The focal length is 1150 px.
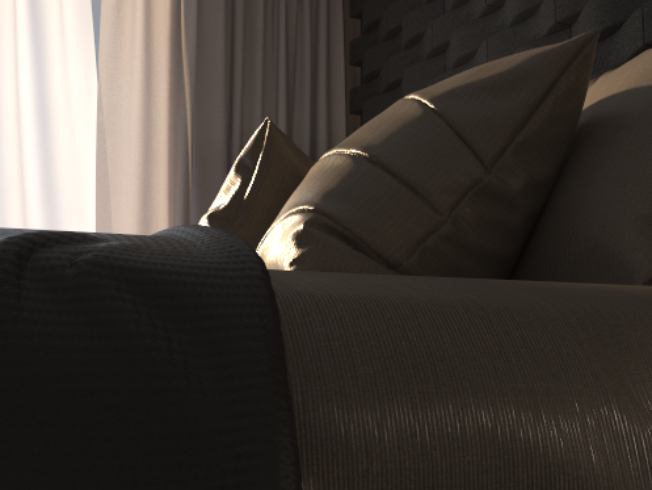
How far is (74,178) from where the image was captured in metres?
4.16

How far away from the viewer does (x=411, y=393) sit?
2.53ft

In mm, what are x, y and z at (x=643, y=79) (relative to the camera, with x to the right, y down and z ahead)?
(433, -226, 1547)

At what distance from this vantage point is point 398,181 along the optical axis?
5.07 feet

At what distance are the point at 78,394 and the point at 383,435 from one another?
199 mm

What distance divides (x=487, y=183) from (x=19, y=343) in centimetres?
94

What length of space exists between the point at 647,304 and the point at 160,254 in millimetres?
404

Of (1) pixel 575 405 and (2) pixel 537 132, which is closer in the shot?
(1) pixel 575 405

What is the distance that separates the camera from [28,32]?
13.8 feet

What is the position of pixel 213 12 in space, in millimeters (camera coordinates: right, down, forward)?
(-424, -885, 4492)

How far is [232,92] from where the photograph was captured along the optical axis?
4.48 m

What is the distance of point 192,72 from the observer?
14.3 ft

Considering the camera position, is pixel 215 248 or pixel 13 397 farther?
pixel 215 248

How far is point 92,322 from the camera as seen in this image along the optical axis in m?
0.71

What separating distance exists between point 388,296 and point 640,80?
85cm

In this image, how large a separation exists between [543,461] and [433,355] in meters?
0.11

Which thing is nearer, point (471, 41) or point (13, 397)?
point (13, 397)

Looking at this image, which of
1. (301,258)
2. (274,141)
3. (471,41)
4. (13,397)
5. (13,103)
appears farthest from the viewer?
(13,103)

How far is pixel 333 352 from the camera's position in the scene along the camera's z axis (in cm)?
77

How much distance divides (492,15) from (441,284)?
2.72 metres

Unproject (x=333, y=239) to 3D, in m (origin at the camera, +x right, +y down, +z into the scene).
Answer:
(0.01, -0.01, 1.50)

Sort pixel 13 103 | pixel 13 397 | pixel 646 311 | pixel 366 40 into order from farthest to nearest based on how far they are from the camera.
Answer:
pixel 366 40, pixel 13 103, pixel 646 311, pixel 13 397

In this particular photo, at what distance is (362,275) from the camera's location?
3.12ft
